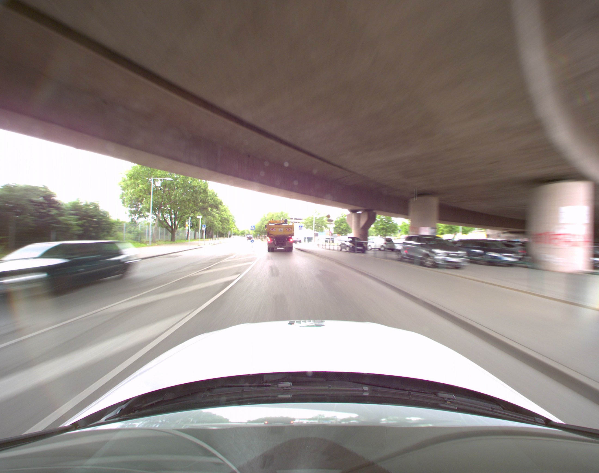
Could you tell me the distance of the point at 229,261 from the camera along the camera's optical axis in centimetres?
1331

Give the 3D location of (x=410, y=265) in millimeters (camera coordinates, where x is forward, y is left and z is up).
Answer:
(10504, -4986, -1403)

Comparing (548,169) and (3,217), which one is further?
(3,217)

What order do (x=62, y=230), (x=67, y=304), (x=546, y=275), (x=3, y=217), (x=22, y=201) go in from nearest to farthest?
(x=67, y=304) < (x=546, y=275) < (x=3, y=217) < (x=22, y=201) < (x=62, y=230)

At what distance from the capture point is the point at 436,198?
55.9ft

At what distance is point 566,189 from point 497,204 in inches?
405

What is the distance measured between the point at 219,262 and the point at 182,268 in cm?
261

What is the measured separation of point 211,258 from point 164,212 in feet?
84.5

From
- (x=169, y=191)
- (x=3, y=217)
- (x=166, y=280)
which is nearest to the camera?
(x=166, y=280)

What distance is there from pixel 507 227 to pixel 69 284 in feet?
168

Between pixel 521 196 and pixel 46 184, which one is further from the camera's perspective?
pixel 521 196

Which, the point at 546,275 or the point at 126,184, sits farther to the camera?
the point at 126,184

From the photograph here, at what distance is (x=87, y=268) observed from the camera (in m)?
6.61

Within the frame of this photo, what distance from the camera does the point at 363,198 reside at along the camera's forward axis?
25853mm

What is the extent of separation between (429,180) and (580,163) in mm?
6247

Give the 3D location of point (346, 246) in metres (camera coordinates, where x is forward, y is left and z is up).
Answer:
(21.02, -3.98, -1.04)

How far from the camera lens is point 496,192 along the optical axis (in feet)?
52.1

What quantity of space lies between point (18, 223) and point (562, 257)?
30.5m

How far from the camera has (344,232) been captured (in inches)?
2564

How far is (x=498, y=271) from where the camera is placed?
33.2 feet

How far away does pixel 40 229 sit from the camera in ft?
49.1

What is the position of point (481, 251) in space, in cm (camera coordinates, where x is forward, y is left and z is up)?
(1315, -1046, -97)

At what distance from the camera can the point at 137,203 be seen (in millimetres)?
30789
